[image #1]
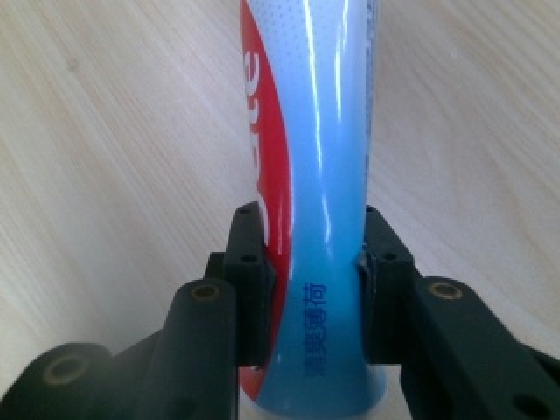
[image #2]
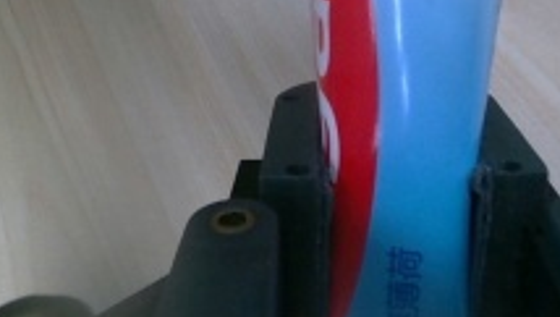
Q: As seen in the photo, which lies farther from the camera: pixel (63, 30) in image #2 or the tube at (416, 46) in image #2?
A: pixel (63, 30) in image #2
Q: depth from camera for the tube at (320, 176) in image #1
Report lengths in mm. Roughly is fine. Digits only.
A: 73
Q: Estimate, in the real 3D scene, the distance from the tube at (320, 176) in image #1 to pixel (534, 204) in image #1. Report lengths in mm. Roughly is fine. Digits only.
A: 111
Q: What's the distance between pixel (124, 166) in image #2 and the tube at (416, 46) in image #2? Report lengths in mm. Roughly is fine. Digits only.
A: 138
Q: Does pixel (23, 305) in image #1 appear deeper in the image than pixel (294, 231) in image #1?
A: Yes
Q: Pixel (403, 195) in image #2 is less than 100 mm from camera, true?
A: Yes
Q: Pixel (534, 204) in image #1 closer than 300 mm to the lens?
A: Yes
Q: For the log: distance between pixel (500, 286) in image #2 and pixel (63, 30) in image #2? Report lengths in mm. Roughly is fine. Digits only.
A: 186
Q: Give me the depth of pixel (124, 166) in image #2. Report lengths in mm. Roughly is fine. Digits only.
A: 190
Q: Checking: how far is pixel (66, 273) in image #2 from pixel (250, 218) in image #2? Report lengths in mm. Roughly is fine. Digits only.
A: 128
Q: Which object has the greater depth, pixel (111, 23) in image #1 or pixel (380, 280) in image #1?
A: pixel (111, 23) in image #1
